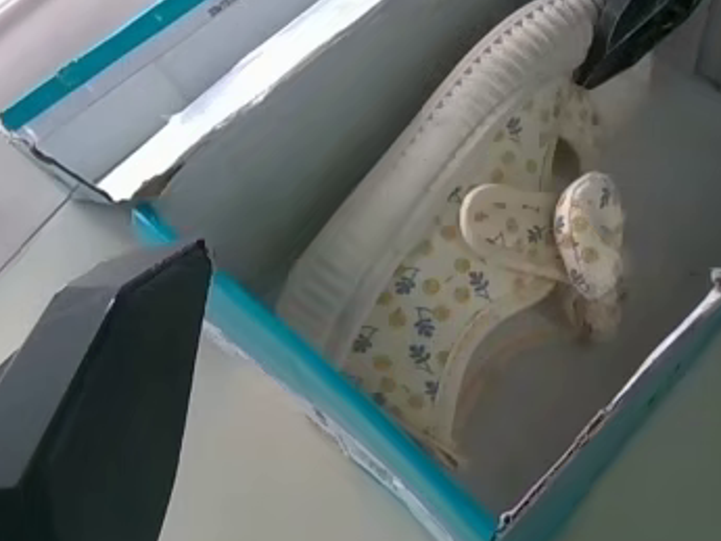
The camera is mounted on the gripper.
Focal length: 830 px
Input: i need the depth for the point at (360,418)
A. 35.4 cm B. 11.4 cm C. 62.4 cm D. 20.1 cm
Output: D. 20.1 cm
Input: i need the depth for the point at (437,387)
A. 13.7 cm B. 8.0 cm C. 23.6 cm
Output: C. 23.6 cm
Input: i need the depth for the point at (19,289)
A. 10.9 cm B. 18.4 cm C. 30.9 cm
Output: C. 30.9 cm
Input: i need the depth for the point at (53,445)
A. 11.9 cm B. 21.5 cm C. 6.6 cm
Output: C. 6.6 cm
